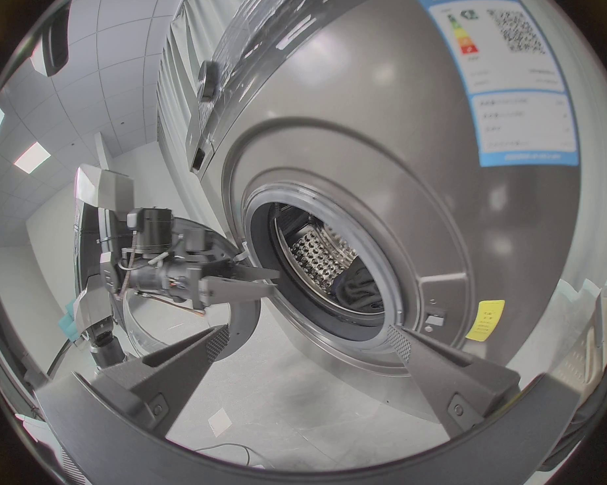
The spot at pixel (372, 340) is how far from the spot at pixel (350, 270)?
A. 22.2 cm B. 8.3 cm C. 36.3 cm D. 13.5 cm
Answer: A. 22.2 cm
Say the depth of the spot at pixel (341, 156).
A. 6.1 cm B. 12.4 cm C. 3.0 cm
Answer: B. 12.4 cm
Give me the depth of the spot at pixel (350, 270).
A. 44.0 cm B. 24.3 cm
Answer: A. 44.0 cm
Can you tell how far the spot at pixel (372, 340) is from the camera?
A. 59.2 cm B. 94.0 cm C. 37.3 cm D. 23.5 cm
Answer: D. 23.5 cm
How far is the spot at pixel (341, 156) from the spot at pixel (241, 368)?
A. 145.8 cm B. 88.7 cm
Answer: B. 88.7 cm
Camera distance of the spot at pixel (270, 330)?
A. 136.0 cm B. 224.8 cm C. 82.2 cm D. 49.7 cm
Answer: C. 82.2 cm
